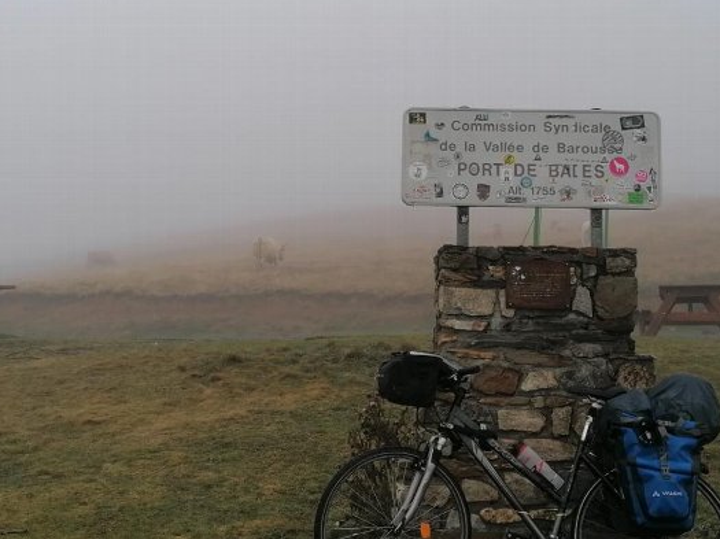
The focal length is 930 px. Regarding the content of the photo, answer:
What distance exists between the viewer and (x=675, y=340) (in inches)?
561

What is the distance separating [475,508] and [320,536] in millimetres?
988

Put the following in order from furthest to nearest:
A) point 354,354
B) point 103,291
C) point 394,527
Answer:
point 103,291
point 354,354
point 394,527

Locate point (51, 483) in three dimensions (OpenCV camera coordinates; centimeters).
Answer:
(-261, 180, 805)

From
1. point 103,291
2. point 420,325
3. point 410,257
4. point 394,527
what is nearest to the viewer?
point 394,527

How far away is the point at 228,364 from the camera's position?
1189 cm

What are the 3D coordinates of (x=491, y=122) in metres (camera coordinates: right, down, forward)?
(0.86, -0.96, 6.00)

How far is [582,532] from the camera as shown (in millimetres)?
5293

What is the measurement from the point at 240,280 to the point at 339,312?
431 cm

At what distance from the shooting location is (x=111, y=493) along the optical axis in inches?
304

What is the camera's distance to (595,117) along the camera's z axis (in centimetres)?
598

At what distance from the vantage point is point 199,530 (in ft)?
22.3

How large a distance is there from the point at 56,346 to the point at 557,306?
11195mm

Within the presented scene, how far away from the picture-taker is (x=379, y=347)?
41.2 ft

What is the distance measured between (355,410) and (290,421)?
74 cm

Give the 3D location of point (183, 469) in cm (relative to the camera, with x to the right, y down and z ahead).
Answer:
(-154, 174, 830)

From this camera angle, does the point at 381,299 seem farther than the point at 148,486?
Yes

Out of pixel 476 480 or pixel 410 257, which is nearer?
pixel 476 480

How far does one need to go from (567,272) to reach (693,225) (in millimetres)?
35615

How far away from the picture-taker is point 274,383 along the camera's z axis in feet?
36.7

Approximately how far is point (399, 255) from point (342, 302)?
771 centimetres

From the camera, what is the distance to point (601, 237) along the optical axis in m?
6.04
